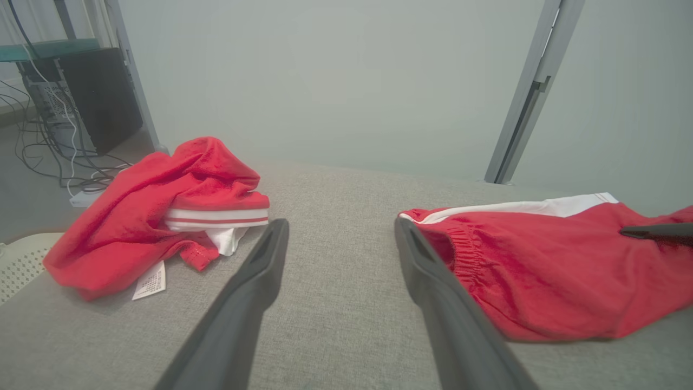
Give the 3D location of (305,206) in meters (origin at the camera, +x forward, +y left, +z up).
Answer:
(0.322, 0.048, -0.021)

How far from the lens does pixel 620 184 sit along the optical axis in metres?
0.639

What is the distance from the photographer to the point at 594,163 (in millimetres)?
628

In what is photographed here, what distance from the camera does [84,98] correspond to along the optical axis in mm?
1178

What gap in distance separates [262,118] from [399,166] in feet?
1.256

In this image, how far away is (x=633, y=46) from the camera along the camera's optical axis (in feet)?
1.643

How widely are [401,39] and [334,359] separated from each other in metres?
0.596

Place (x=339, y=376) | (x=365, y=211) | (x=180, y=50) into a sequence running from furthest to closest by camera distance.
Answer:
(x=180, y=50)
(x=365, y=211)
(x=339, y=376)

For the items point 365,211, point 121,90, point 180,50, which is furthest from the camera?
point 121,90

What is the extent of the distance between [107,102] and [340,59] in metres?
1.419

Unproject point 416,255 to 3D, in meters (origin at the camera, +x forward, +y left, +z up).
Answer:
(0.082, -0.021, -0.021)

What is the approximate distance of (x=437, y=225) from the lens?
225 millimetres

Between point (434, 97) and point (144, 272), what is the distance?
611 mm

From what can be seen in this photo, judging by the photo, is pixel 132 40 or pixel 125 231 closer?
pixel 125 231

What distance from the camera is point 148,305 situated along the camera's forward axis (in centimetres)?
20.3

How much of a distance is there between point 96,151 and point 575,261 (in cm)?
177.4

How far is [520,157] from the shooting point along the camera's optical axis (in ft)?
2.155

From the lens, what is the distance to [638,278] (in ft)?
0.634

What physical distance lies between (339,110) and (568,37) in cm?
50.1

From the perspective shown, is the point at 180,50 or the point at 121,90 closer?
the point at 180,50

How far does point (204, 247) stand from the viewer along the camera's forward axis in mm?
237

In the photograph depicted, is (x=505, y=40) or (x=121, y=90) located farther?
(x=121, y=90)

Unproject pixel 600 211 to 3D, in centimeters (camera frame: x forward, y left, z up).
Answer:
(26.5, -26.1, -2.4)
